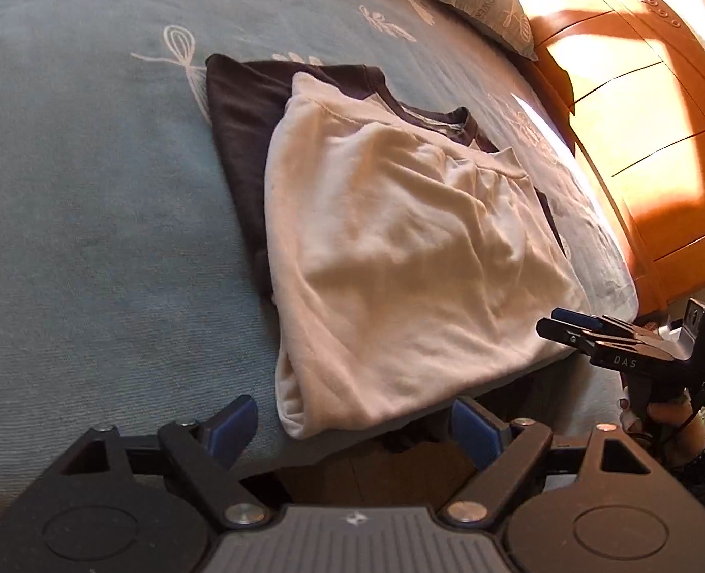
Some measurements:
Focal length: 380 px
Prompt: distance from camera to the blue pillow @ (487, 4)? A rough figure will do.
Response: about 80cm

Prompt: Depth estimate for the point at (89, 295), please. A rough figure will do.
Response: about 15cm

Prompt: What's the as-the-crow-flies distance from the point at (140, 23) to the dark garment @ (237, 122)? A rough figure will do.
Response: about 15cm

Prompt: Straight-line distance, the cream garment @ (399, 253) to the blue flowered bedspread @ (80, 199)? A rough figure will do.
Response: about 20cm

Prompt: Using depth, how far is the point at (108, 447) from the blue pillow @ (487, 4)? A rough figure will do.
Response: about 119cm

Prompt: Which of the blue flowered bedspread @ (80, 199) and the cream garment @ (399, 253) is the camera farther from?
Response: the cream garment

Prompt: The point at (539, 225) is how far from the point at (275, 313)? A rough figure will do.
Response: about 37cm

